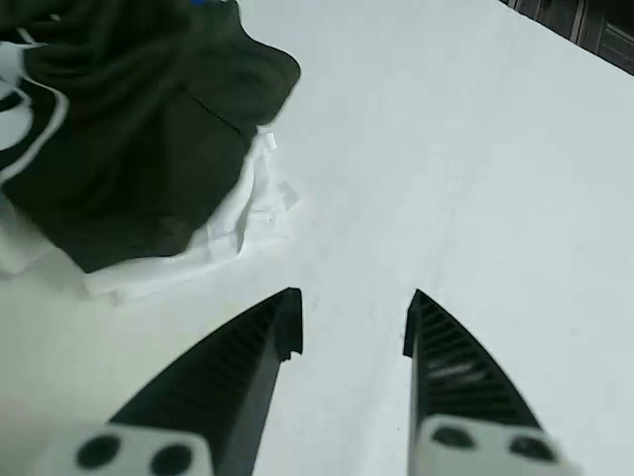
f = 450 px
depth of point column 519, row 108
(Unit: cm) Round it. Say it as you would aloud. Thirty-nine centimetres
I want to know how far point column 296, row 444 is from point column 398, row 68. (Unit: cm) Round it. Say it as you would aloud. Thirty centimetres
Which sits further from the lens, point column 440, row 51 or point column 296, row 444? Point column 440, row 51
